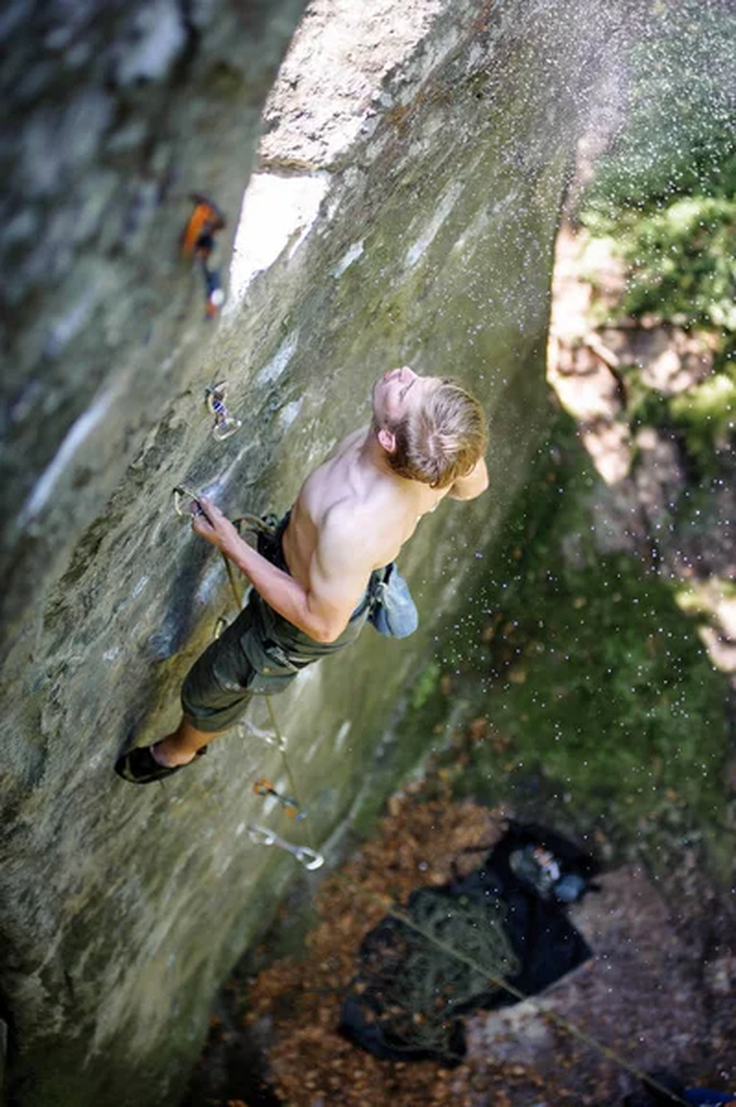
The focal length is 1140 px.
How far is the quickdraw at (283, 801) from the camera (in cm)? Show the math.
Opposite edges: (254, 782), (305, 816)
Physical size ≈ 26.2 cm
Size in pixels = √((305 − 254)² + (816 − 782)²) = 61 px
Distance = focal length × physical size ÷ size in pixels = 1140 × 26.2 ÷ 61 = 489.6 cm
